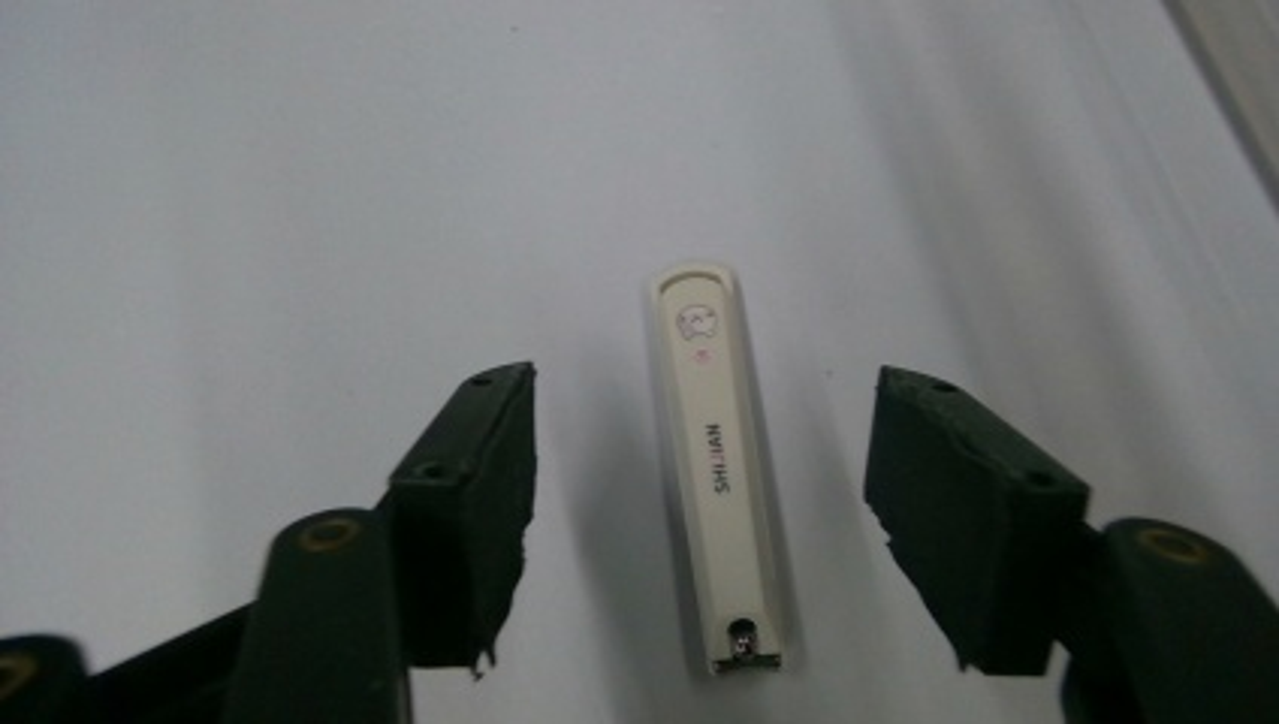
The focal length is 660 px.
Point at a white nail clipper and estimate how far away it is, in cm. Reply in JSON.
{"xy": [704, 354], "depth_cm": 12.3}
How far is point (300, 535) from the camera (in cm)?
6.1
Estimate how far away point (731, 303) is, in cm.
12.4
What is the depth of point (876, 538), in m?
0.116
